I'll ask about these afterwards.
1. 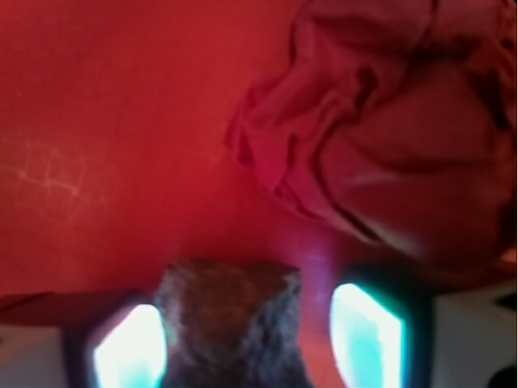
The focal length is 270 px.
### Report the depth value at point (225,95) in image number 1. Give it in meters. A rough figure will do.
Depth: 0.06 m.

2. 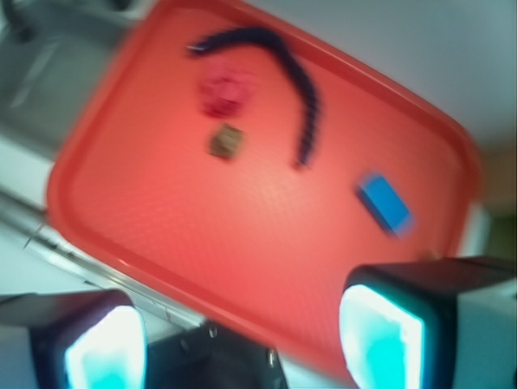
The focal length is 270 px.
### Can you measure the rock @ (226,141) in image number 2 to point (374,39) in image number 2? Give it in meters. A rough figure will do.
Around 0.20 m, point to point.

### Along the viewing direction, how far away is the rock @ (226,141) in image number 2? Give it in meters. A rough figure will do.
About 0.25 m.

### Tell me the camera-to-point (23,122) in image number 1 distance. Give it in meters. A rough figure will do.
It's roughly 0.06 m from the lens.

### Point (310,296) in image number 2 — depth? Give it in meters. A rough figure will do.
Around 0.26 m.

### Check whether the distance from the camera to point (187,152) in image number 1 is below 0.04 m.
No

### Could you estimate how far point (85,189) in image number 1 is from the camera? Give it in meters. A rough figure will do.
Approximately 0.06 m.

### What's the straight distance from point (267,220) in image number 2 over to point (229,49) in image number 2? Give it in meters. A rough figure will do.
0.18 m

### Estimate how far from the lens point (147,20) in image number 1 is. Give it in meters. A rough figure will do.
The camera is 0.06 m from point (147,20) in image number 1.

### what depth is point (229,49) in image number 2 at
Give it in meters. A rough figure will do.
I'd estimate 0.27 m.

